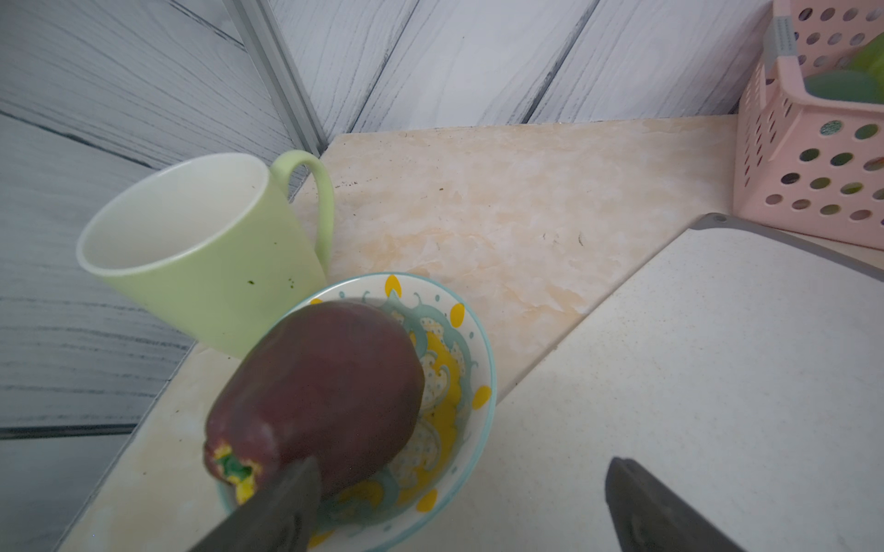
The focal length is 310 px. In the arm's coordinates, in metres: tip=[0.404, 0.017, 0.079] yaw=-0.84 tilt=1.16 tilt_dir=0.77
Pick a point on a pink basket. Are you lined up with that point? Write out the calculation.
Pink basket: pixel (808, 171)
Spot straight below the gripper: (453, 472)
Gap right in the image ≈ 0.225 m
Gap up in the image ≈ 0.152 m
Image right, in the arm's axes = (cos(yaw), sin(yaw)) = (cos(-0.84), sin(-0.84)) = (0.667, -0.745)
Image up, in the arm's axes = (-sin(yaw), cos(yaw)) = (0.745, 0.667)
Move = gap right · image right + gap up · image up = 0.225 · (0.667, -0.745) + 0.152 · (0.745, 0.667) = (0.263, -0.066) m
Target = tip + move = (0.404, 0.017) + (0.263, -0.066) = (0.667, -0.049) m
Distance to move = √(0.263² + (-0.066)²) = 0.271 m
Lined up (within 0.02 m)? 0.271 ≥ 0.02, so no
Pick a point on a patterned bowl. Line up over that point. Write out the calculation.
Patterned bowl: pixel (375, 512)
Spot straight below the gripper: (453, 472)
Gap right in the image ≈ -0.031 m
Gap up in the image ≈ -0.010 m
Image right, in the arm's axes = (cos(yaw), sin(yaw)) = (cos(-0.84), sin(-0.84)) = (0.667, -0.745)
Image up, in the arm's axes = (-sin(yaw), cos(yaw)) = (0.745, 0.667)
Move = gap right · image right + gap up · image up = -0.031 · (0.667, -0.745) + (-0.010) · (0.745, 0.667) = (-0.028, 0.016) m
Target = tip + move = (0.404, 0.017) + (-0.028, 0.016) = (0.376, 0.033) m
Distance to move = √((-0.028)² + 0.016²) = 0.032 m
Lined up before the move (within 0.02 m)? 0.032 ≥ 0.02, so no
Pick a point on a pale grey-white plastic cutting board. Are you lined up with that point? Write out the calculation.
Pale grey-white plastic cutting board: pixel (716, 376)
Spot straight below the gripper: (453, 472)
Gap right in the image ≈ 0.136 m
Gap up in the image ≈ 0.047 m
Image right, in the arm's axes = (cos(yaw), sin(yaw)) = (cos(-0.84), sin(-0.84)) = (0.667, -0.745)
Image up, in the arm's axes = (-sin(yaw), cos(yaw)) = (0.745, 0.667)
Move = gap right · image right + gap up · image up = 0.136 · (0.667, -0.745) + 0.047 · (0.745, 0.667) = (0.126, -0.070) m
Target = tip + move = (0.404, 0.017) + (0.126, -0.070) = (0.530, -0.053) m
Distance to move = √(0.126² + (-0.070)²) = 0.144 m
Lined up (within 0.02 m)? 0.144 ≥ 0.02, so no
